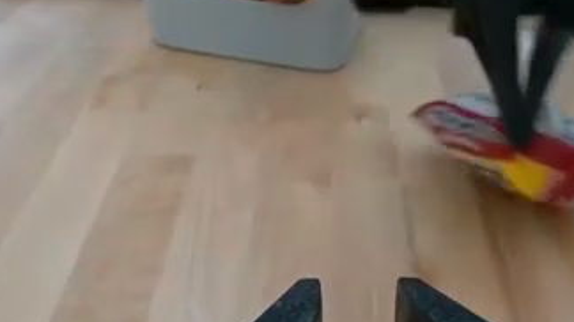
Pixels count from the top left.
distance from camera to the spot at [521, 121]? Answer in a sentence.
It's about 27.8 centimeters away.
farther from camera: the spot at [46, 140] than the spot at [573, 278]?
yes
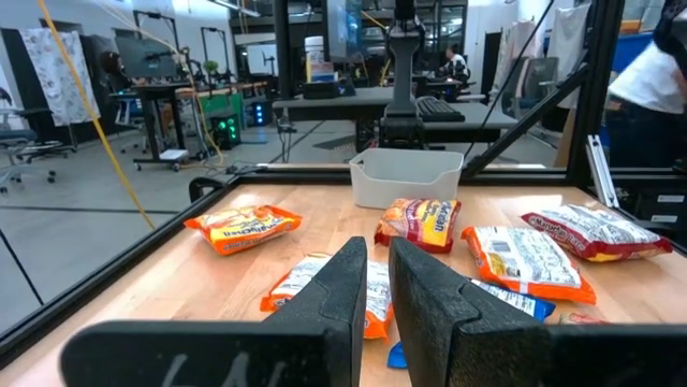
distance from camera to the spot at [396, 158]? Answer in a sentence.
It's about 70.8 centimeters away.
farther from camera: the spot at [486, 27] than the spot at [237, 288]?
yes
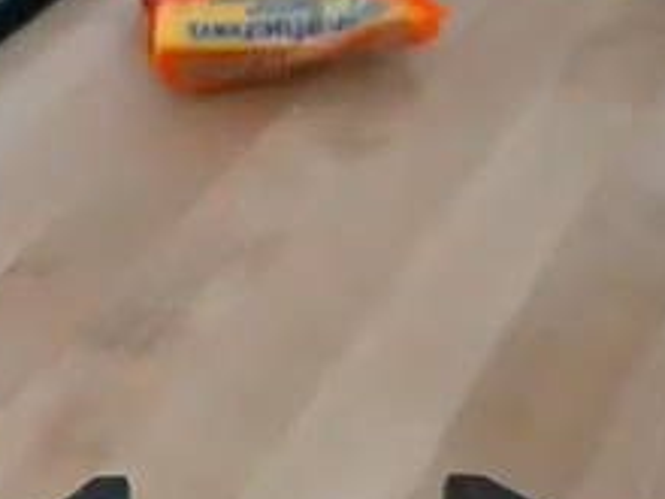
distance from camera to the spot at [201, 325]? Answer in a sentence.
It's about 36.8 centimeters away.
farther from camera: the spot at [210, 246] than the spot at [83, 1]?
no
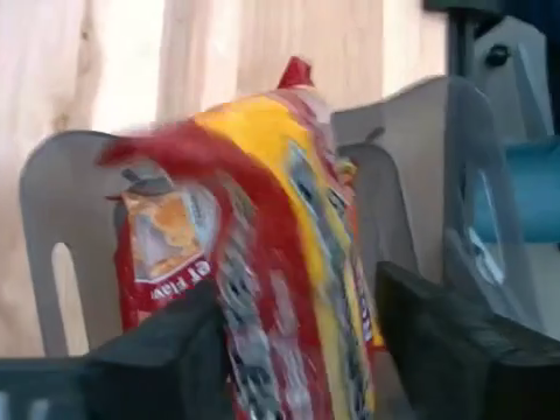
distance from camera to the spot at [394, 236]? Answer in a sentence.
It's about 24.1 centimeters away.
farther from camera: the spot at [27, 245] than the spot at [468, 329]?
yes
